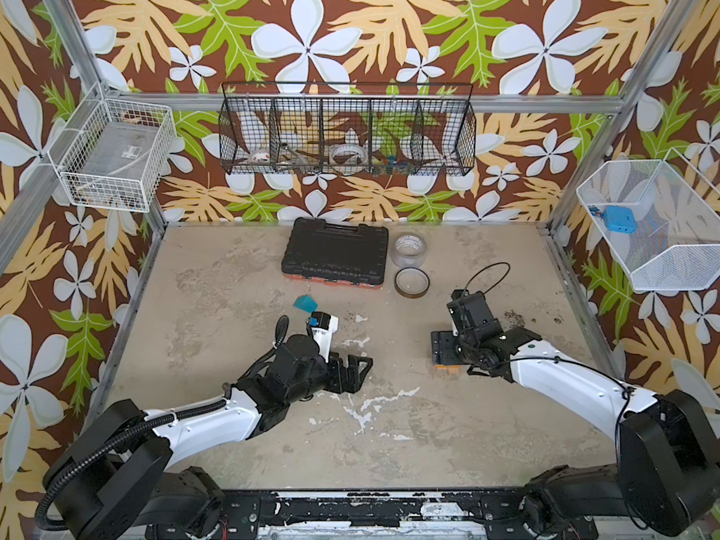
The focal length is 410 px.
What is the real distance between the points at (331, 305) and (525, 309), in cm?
49.2
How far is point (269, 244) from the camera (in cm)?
118.5
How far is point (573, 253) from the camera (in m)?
1.199
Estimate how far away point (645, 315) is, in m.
0.896
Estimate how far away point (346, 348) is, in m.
0.977
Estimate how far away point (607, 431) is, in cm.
48.7
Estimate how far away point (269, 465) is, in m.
0.817
